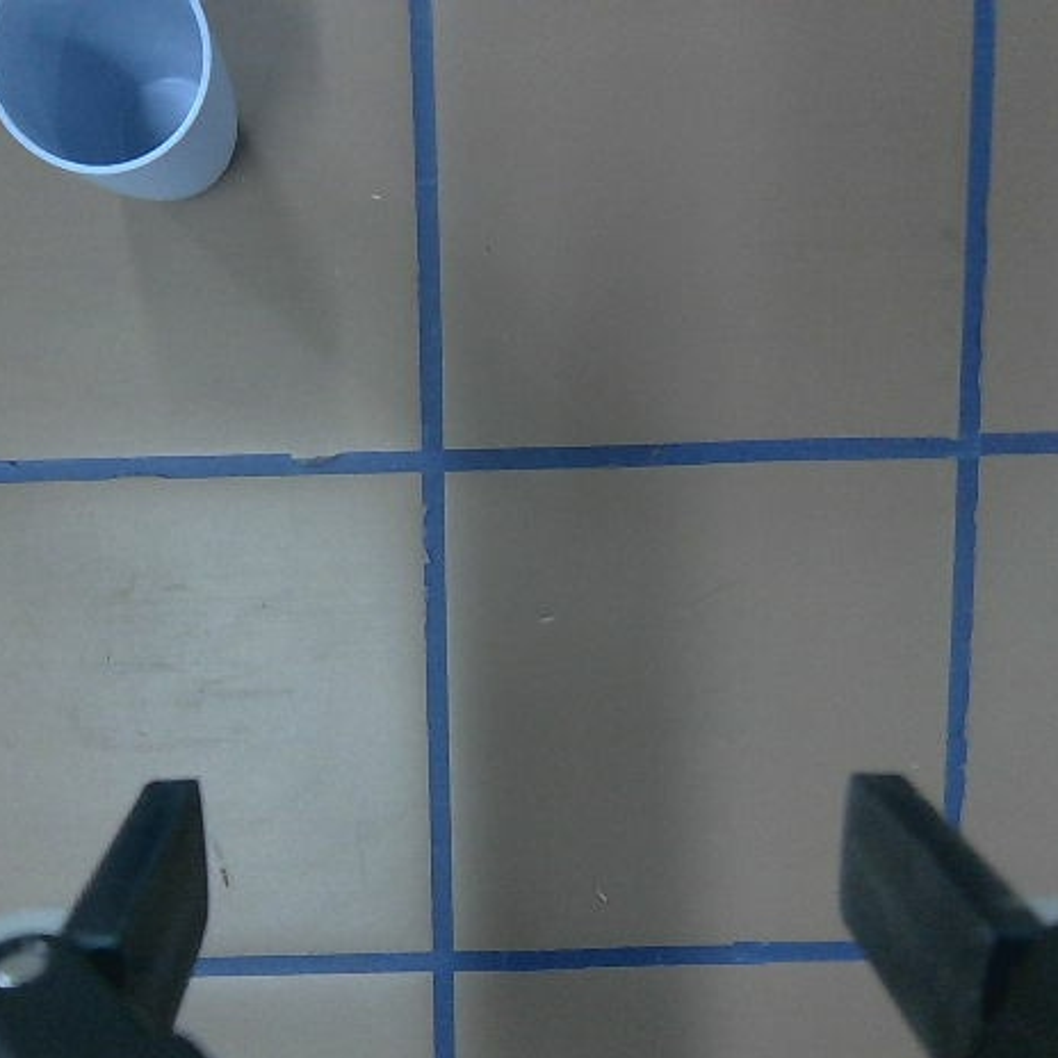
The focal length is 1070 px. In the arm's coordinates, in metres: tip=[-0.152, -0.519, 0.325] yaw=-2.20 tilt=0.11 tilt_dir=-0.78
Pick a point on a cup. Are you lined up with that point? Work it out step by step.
Cup: at (110, 90)
Where the gripper would land: (476, 560)
Gap right in the picture ≈ -0.150 m
Gap up in the picture ≈ 0.203 m
Picture right, in the arm's axes = (cos(yaw), sin(yaw)) = (cos(-2.20), sin(-2.20)) = (-0.589, -0.808)
Picture up, in the arm's axes = (-sin(yaw), cos(yaw)) = (0.808, -0.589)
Move = gap right × picture right + gap up × picture up = -0.150 × (-0.589, -0.808) + 0.203 × (0.808, -0.589) = (0.252, 0.002) m
Goal = tip + move = (-0.152, -0.519) + (0.252, 0.002) = (0.100, -0.517) m
Distance to move = √(0.252² + 0.002²) = 0.252 m
Lined up (within 0.02 m)? 0.252 ≥ 0.02, so no
